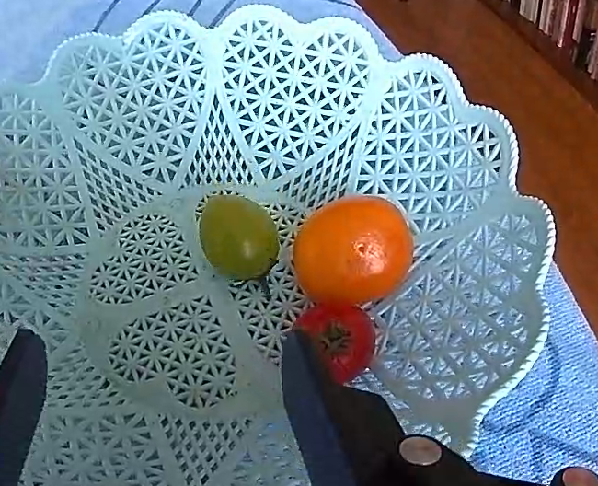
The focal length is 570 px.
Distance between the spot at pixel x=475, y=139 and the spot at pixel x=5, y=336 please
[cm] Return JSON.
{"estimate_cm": 18}
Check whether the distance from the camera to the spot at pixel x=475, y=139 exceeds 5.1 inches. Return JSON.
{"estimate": true}
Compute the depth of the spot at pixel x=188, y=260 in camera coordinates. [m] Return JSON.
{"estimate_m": 0.22}
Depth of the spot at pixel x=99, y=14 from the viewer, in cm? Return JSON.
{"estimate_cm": 34}
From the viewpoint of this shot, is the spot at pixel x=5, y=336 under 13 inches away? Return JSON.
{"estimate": true}
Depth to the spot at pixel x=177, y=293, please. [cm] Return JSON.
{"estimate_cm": 21}
